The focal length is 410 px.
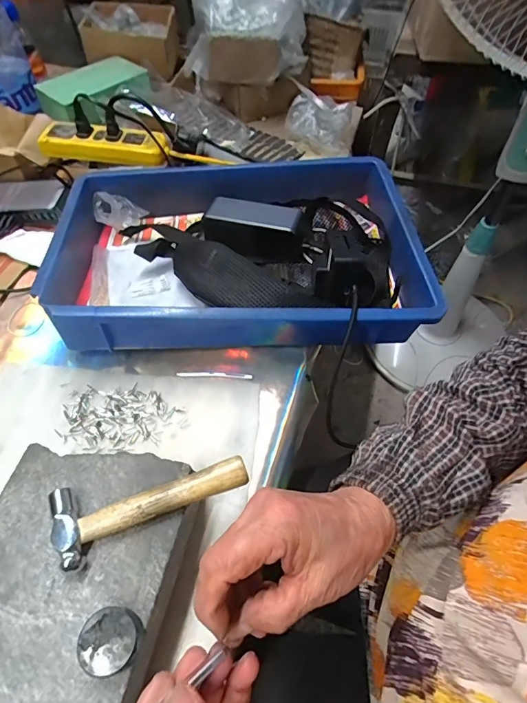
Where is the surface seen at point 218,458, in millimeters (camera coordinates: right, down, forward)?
(-45, 108, 415)

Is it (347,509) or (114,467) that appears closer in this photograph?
(347,509)

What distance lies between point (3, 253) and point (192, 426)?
36.4cm

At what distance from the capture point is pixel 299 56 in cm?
71.6

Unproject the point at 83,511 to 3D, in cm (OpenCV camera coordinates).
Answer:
(-14.4, 12.8, 33.1)

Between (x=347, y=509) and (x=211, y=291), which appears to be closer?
(x=347, y=509)

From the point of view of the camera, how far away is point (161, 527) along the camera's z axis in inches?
12.84

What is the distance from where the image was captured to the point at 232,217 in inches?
21.24

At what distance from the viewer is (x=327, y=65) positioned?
3.106 feet

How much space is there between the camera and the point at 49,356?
1.579 ft

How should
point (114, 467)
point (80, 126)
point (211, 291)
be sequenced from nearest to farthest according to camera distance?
point (114, 467) → point (211, 291) → point (80, 126)

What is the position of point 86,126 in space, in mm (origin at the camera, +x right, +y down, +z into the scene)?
(-252, -320, 586)

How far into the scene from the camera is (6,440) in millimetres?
425

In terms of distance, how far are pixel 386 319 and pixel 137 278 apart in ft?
1.037

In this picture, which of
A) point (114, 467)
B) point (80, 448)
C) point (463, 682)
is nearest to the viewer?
point (463, 682)

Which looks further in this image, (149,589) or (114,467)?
(114,467)

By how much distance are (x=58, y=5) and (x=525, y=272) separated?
2.482 metres

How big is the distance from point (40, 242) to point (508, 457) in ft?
2.068

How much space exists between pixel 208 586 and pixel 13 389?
0.359 m

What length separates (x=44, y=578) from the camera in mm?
307

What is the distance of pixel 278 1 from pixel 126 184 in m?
0.410

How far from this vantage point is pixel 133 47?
0.698 meters

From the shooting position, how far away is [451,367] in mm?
1095
